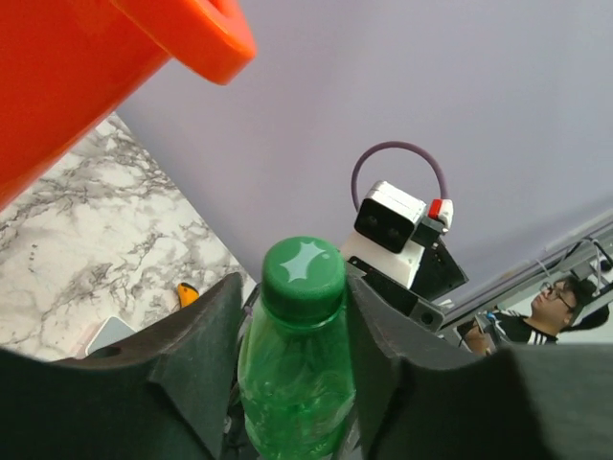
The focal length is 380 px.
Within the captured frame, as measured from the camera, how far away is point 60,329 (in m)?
0.419

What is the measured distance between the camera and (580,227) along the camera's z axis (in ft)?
2.463

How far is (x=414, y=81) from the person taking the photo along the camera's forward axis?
71.3 cm

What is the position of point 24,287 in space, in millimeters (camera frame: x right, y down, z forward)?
(-317, 58, 412)

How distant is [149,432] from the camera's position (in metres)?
0.067

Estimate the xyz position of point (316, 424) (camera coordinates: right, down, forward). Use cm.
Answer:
(0.3, 8.5, 16.9)

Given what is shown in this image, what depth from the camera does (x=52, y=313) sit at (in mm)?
421

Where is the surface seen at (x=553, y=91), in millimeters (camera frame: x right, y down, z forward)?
(451, -265, 688)

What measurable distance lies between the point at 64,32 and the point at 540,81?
78.9 cm

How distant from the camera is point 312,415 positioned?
163mm

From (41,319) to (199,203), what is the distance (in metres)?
0.469

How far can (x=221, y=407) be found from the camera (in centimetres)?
11.9

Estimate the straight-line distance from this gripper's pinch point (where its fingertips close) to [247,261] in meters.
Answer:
0.740

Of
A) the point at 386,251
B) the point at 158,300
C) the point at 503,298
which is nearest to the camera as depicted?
the point at 386,251

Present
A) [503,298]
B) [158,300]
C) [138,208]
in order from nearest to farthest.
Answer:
1. [158,300]
2. [138,208]
3. [503,298]

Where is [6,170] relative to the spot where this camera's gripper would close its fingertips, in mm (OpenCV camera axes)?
(-120, -46, 6)

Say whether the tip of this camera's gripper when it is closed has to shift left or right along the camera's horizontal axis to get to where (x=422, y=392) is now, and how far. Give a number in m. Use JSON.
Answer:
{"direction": "right", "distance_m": 0.023}

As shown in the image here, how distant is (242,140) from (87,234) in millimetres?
372

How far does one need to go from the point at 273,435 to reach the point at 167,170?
75.7 cm

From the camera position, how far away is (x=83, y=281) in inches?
18.90

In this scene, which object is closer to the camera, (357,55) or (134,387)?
(134,387)

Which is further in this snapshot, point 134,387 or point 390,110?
point 390,110

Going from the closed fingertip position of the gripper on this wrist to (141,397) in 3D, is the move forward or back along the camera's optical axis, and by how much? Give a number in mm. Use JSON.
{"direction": "back", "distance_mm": 87}

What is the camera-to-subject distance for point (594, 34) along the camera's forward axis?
0.652 m

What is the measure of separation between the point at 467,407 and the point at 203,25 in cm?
13.1

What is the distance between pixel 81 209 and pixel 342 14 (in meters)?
0.562

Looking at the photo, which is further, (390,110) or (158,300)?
(390,110)
